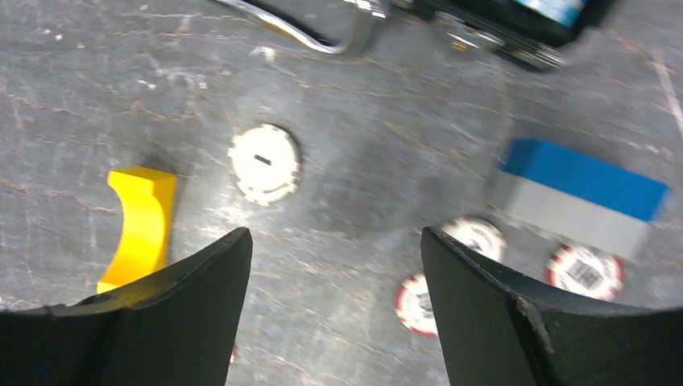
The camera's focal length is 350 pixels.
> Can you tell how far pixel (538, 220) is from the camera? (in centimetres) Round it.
Approximately 17 centimetres.
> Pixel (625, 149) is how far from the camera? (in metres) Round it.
0.19 metres or so.
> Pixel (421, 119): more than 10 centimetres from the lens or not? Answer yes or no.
Yes.
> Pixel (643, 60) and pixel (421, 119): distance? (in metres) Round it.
I get 0.12 metres.
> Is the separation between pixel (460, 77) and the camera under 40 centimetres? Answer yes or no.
Yes.
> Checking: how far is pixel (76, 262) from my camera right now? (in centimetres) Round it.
About 23 centimetres from the camera.
